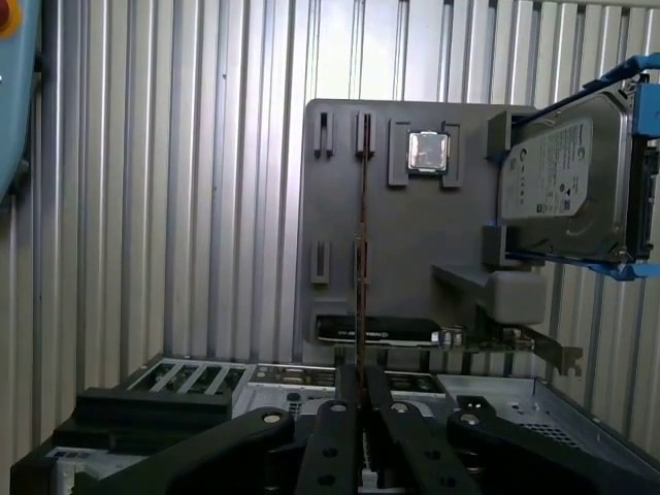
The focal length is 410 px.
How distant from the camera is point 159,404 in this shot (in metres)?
0.235

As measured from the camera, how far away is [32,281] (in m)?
0.361

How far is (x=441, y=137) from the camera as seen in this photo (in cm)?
34.3

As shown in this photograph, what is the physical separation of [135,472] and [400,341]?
232mm

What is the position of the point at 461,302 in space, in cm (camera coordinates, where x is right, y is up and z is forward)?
(11.7, -4.6, 36.4)

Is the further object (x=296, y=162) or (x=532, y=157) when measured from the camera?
(x=296, y=162)

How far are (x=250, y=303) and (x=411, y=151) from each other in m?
0.194

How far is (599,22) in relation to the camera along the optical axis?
0.356 m

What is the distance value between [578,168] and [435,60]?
168 millimetres

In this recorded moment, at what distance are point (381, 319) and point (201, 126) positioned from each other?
22.5 centimetres

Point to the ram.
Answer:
[362,206]

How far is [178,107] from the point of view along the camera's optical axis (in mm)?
353

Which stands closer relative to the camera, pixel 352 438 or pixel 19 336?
pixel 352 438

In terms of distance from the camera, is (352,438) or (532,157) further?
(532,157)

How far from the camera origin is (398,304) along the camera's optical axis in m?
0.363

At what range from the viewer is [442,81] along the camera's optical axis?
1.168 ft

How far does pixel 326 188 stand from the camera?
0.355 metres

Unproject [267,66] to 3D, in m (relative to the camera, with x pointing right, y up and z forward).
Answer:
(-0.055, 0.161, 0.353)
